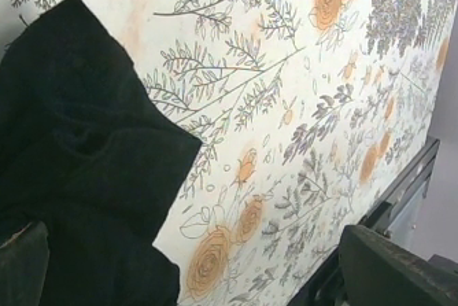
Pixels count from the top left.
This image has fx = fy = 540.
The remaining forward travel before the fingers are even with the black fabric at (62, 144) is 0.016m.
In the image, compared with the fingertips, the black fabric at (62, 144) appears higher.
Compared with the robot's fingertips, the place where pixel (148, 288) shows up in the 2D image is lower.
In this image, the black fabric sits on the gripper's left.
